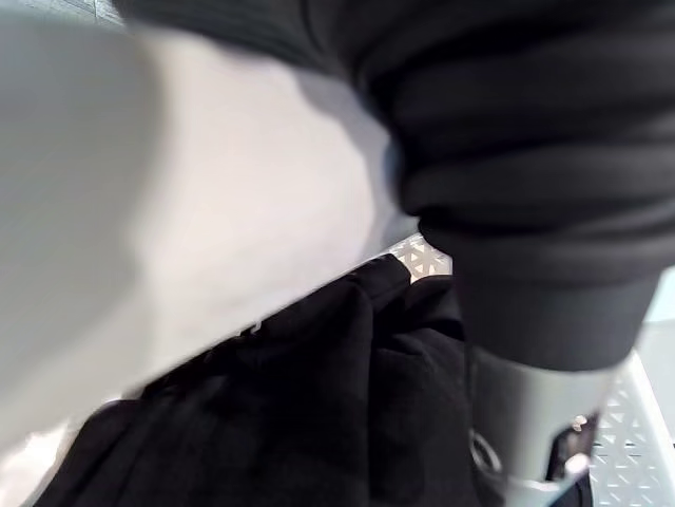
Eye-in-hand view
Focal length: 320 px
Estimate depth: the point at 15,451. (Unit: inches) 3.9 inches.
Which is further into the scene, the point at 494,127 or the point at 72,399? The point at 72,399.
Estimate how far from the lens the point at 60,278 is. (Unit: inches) 3.1 inches.
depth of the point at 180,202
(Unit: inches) 3.3 inches.
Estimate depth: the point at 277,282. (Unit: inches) 2.8 inches.
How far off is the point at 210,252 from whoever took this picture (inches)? 3.3 inches.
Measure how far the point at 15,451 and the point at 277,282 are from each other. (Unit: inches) 4.4 inches.
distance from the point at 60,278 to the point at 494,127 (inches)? 4.0 inches.
